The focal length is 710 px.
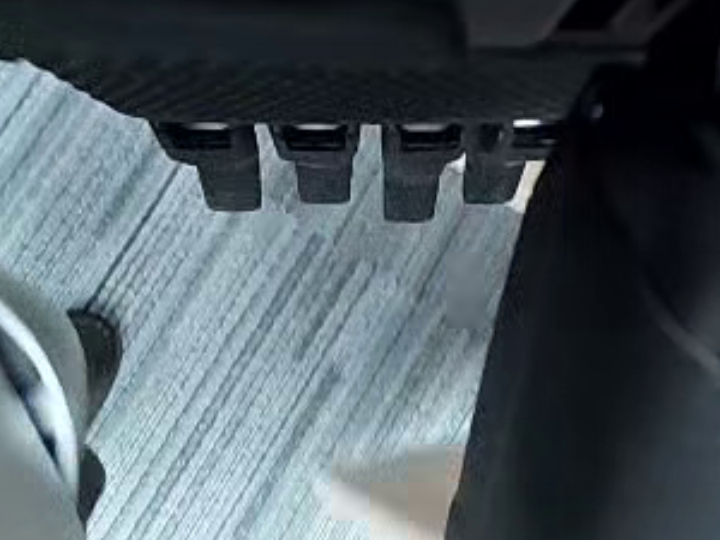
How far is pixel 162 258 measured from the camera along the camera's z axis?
580 millimetres

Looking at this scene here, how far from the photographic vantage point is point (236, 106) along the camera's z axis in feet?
0.278

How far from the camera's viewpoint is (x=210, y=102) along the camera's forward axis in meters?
0.084

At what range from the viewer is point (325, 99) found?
8.0 cm

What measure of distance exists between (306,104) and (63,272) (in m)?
0.529

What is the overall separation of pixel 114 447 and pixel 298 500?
15.4 cm

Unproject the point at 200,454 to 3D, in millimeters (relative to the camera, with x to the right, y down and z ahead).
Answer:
(-129, 149, 566)

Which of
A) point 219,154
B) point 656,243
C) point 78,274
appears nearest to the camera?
point 656,243

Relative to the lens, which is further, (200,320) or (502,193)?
(200,320)

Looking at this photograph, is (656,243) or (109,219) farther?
(109,219)

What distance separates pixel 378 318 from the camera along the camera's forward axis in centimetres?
61.8

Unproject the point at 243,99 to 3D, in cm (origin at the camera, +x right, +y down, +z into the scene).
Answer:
(-1.3, -1.9, 8.2)

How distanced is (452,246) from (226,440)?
0.850 ft

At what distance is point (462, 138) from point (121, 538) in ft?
1.723

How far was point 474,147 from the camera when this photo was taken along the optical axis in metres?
0.117

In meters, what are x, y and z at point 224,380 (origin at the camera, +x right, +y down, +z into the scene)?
(-0.111, 0.090, 0.579)

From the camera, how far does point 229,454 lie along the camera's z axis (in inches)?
22.52

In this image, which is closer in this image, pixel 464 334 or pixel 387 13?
pixel 387 13

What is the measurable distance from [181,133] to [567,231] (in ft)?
0.240

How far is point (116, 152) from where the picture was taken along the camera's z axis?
58.3cm

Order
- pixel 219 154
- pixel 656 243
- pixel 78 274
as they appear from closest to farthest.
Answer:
1. pixel 656 243
2. pixel 219 154
3. pixel 78 274

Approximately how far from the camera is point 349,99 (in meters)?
0.080

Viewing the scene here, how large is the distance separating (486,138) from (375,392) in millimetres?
511
